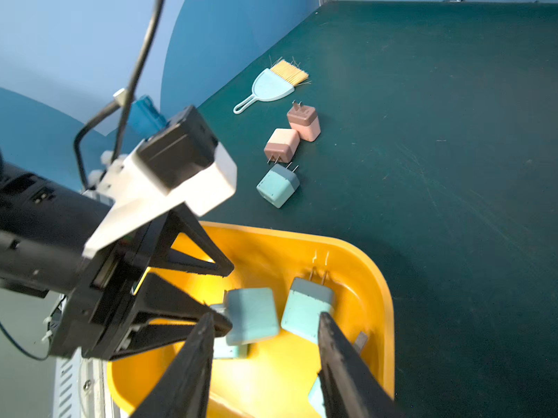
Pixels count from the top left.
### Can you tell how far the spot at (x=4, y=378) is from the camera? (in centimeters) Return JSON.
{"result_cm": 32.5}

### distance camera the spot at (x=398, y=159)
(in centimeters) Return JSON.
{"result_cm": 31.4}

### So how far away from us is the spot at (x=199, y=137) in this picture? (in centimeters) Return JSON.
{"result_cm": 11.0}

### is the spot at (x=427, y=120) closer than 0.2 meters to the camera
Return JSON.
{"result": false}

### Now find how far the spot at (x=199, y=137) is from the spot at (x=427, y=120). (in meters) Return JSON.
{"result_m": 0.335}

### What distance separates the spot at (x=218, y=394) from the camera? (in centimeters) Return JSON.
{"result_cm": 23.3}

